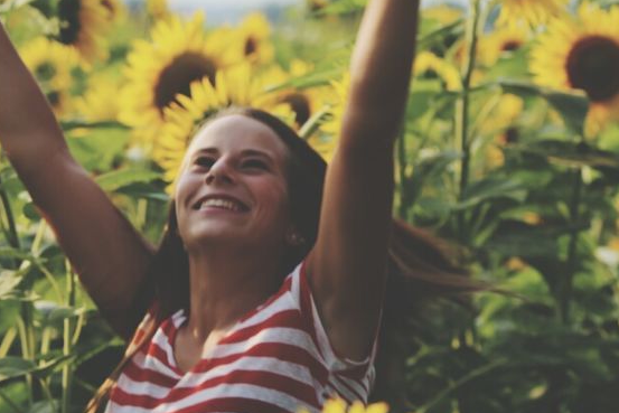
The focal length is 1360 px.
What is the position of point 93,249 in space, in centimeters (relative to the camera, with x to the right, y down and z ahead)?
(-38, 7, 239)

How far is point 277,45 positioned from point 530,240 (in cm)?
279

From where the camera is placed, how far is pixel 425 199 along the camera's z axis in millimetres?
2852

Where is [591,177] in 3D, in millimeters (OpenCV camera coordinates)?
(642, -68, 3140)

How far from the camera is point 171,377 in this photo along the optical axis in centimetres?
221

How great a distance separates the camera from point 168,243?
2474 mm

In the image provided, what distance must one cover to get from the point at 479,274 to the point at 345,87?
73 cm

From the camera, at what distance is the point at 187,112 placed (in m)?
2.92

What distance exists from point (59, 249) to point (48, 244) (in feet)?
0.48

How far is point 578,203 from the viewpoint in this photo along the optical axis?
9.85 feet

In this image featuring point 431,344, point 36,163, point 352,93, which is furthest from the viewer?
point 431,344

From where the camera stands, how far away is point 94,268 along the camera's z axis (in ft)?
7.87

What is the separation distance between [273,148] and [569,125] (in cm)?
71

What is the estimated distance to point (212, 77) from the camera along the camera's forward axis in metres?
3.16

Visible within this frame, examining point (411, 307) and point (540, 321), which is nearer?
point (411, 307)

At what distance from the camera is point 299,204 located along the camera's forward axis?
2454 millimetres

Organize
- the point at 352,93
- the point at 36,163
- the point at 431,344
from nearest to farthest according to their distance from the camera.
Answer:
the point at 352,93
the point at 36,163
the point at 431,344

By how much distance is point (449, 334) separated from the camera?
2915 mm

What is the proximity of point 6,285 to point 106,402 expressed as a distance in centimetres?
33

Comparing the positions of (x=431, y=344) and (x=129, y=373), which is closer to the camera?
(x=129, y=373)

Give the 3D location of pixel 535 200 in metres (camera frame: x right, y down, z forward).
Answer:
(0.52, -0.01, 3.16)

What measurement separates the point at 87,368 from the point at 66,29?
81 centimetres
